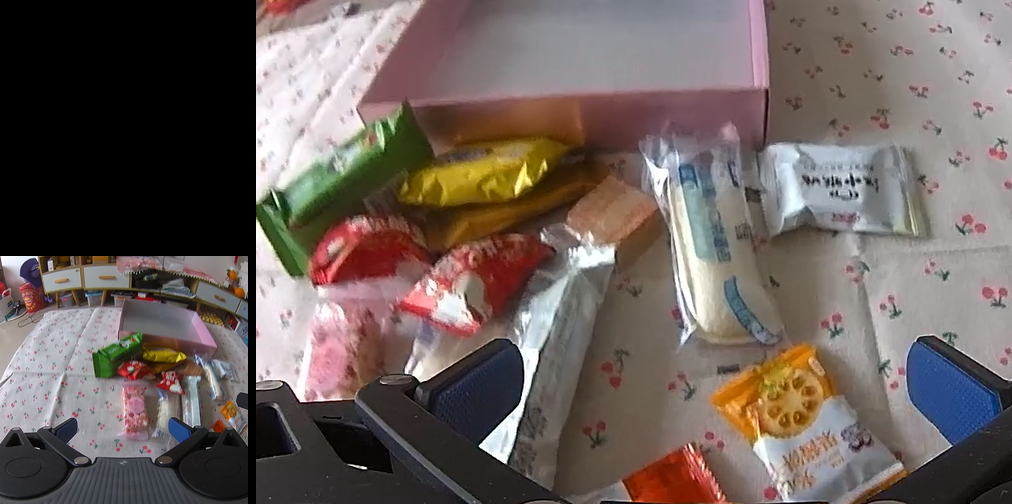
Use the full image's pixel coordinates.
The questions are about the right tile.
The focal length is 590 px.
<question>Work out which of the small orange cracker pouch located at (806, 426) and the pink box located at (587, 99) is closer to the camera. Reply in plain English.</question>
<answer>In the depth comparison of the small orange cracker pouch located at (806, 426) and the pink box located at (587, 99), the closer one is the small orange cracker pouch.</answer>
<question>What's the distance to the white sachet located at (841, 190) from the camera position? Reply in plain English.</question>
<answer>The scene depth at the white sachet located at (841, 190) is 29.6 cm.</answer>
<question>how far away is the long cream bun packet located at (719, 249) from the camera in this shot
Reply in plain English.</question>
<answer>In this image, the depth of the long cream bun packet located at (719, 249) is roughly 26.6 cm.</answer>
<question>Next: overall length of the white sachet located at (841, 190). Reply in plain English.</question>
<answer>The real-world length of the white sachet located at (841, 190) comes to approximately 8.6 cm.</answer>
